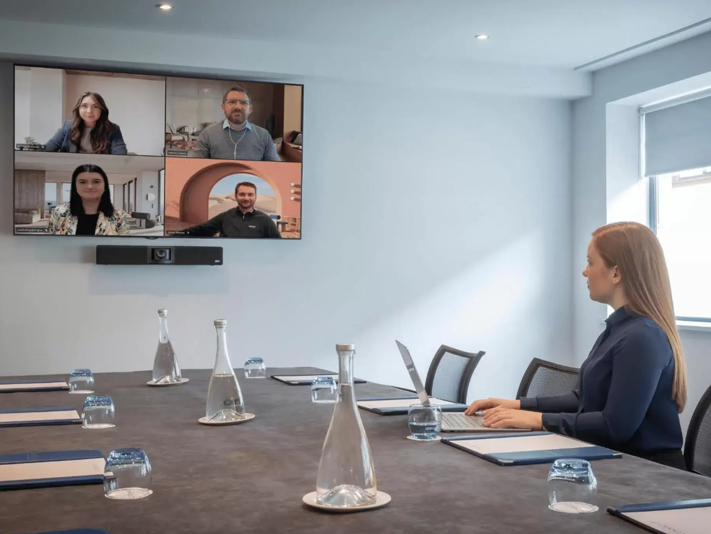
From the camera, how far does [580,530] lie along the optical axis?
51.6 inches

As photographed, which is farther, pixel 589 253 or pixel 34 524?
pixel 589 253

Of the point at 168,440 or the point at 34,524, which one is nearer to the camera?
the point at 34,524

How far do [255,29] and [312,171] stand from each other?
1.10 metres

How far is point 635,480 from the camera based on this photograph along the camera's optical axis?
5.45ft

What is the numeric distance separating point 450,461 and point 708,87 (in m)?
4.53

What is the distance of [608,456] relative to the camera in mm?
1868

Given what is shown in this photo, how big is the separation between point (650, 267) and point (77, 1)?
3614 millimetres

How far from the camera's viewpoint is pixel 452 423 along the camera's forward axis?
89.5 inches

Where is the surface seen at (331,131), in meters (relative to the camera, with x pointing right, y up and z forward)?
(-0.17, 0.99, 5.83)

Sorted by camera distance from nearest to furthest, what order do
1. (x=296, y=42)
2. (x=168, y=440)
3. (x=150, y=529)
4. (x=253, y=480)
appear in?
(x=150, y=529)
(x=253, y=480)
(x=168, y=440)
(x=296, y=42)

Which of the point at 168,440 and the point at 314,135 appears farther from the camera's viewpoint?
the point at 314,135

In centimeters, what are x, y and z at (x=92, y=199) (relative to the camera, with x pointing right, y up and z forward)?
(-171, 44, 518)

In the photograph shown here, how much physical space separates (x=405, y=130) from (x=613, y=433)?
409 cm

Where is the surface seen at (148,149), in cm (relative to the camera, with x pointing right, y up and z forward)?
(-137, 78, 529)

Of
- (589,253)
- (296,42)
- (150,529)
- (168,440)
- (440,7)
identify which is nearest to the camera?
(150,529)

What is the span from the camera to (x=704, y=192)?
18.4 feet

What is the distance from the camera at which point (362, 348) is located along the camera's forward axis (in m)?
5.87

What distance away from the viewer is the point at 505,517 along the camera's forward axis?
1.38 meters

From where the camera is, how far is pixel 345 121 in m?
5.87

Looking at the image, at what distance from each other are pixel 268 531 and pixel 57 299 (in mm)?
4344

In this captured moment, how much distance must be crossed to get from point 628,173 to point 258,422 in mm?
4636

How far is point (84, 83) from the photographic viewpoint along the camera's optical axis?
16.9 feet
